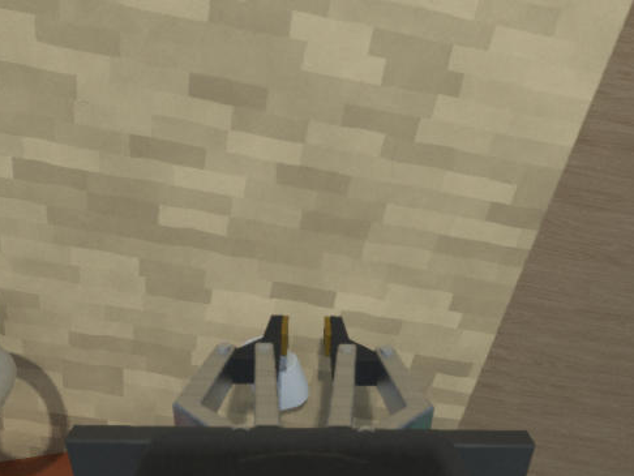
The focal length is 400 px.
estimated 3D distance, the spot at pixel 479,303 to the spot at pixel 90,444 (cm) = 17.1
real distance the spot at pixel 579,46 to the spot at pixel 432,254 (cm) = 10.3
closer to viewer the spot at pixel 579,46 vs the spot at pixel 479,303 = spot at pixel 579,46
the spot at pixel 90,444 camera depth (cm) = 10.7
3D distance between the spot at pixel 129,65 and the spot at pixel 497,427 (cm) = 117.7
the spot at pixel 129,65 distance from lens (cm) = 16.2
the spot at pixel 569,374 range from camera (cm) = 97.3
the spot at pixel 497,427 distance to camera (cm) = 103.5
